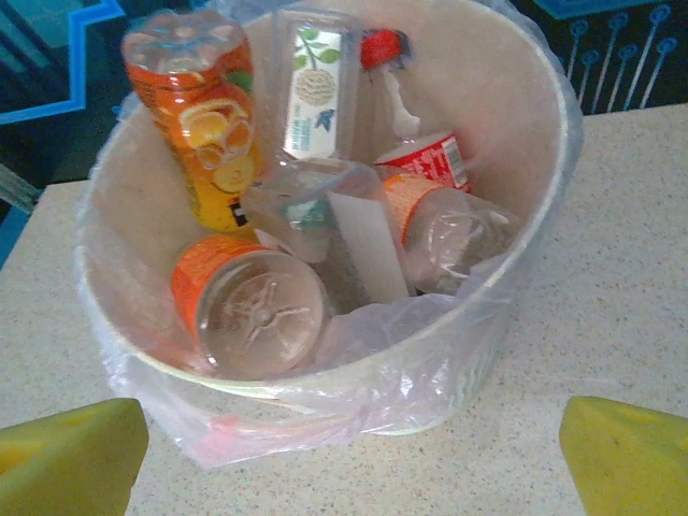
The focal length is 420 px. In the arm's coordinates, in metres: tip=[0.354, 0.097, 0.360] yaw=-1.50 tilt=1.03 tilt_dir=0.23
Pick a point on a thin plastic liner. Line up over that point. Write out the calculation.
Thin plastic liner: at (398, 366)
Going straight down, the gripper lands at: (449, 494)
Error right in the picture: about 0.003 m
Error up in the picture: about 0.029 m
Picture right, in the arm's axes = (cos(yaw), sin(yaw)) = (cos(-1.50), sin(-1.50)) = (0.071, -0.997)
Picture up, in the arm's axes = (-sin(yaw), cos(yaw)) = (0.997, 0.071)
Move = error right * picture right + error up * picture up = 0.003 * (0.071, -0.997) + 0.029 * (0.997, 0.071) = (0.029, -0.001) m
New position = tip + move = (0.354, 0.097) + (0.029, -0.001) = (0.383, 0.096) m
Distance to move = sqrt(0.029^2 + (-0.001)^2) = 0.029 m
Lined up before the move (within 0.02 m)? 0.029 >= 0.02, so no
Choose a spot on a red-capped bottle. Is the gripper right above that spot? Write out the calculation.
Red-capped bottle: at (414, 140)
Going straight down, the gripper lands at: (449, 494)
Error right in the picture: about 0.017 m, after correcting for the viewing angle (in raw pixels, the point is left of the landing spot)
Error up in the picture: about 0.221 m
Picture right, in the arm's axes = (cos(yaw), sin(yaw)) = (cos(-1.50), sin(-1.50)) = (0.071, -0.997)
Picture up, in the arm's axes = (-sin(yaw), cos(yaw)) = (0.997, 0.071)
Move = error right * picture right + error up * picture up = 0.017 * (0.071, -0.997) + 0.221 * (0.997, 0.071) = (0.222, -0.001) m
New position = tip + move = (0.354, 0.097) + (0.222, -0.001) = (0.576, 0.096) m
Distance to move = sqrt(0.222^2 + (-0.001)^2) = 0.222 m
Lined up (within 0.02 m)? 0.222 >= 0.02, so no
